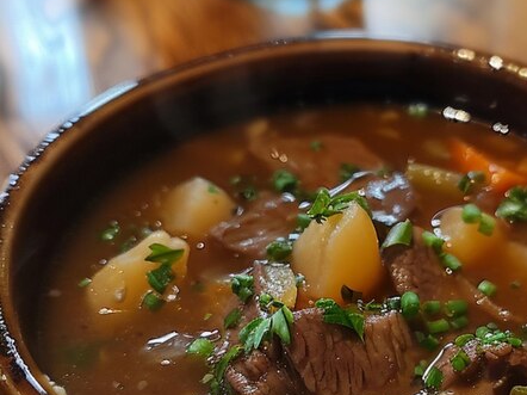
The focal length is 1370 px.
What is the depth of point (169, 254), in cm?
27.9
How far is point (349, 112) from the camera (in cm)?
32.5
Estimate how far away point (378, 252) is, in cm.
27.5
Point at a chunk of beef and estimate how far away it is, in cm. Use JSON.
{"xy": [314, 156], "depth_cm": 30.9}
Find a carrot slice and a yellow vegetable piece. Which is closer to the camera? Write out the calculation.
Carrot slice: at (484, 166), depth ≈ 31.3 cm
Yellow vegetable piece: at (131, 276), depth ≈ 27.4 cm
Compare the depths: 27.4 < 31.3
Closer to the camera: yellow vegetable piece
